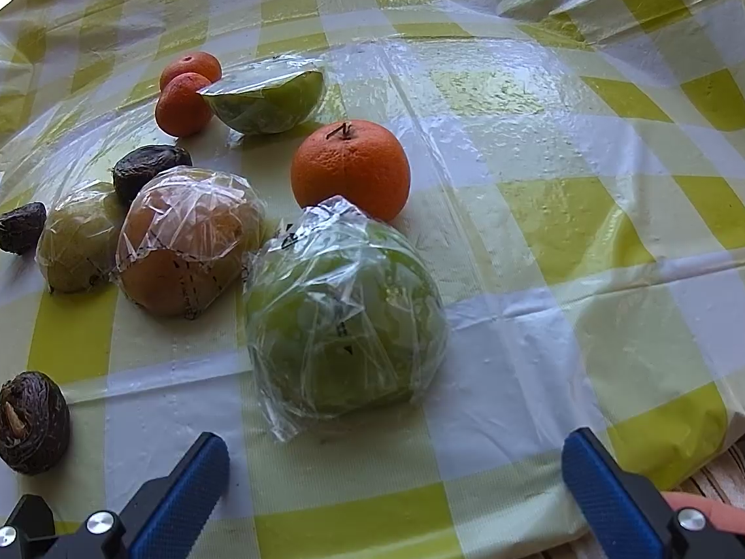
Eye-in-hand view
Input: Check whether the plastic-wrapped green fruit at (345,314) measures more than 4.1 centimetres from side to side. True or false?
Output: True.
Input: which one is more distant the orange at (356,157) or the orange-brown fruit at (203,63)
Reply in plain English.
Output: I think the orange-brown fruit.
